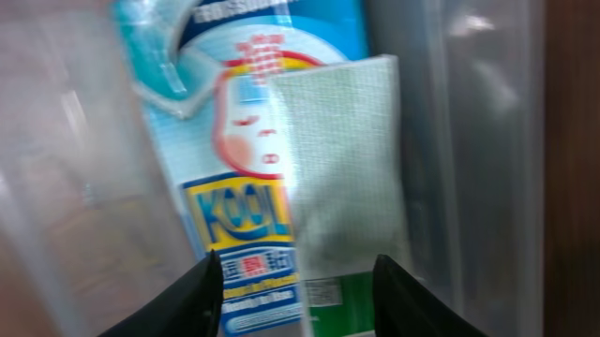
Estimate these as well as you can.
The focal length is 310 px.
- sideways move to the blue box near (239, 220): left by 28 mm
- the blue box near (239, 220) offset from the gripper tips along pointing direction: 53 mm
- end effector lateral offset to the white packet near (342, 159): right by 18 mm
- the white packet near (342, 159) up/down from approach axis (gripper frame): up by 25 mm
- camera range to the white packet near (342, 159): 118 mm
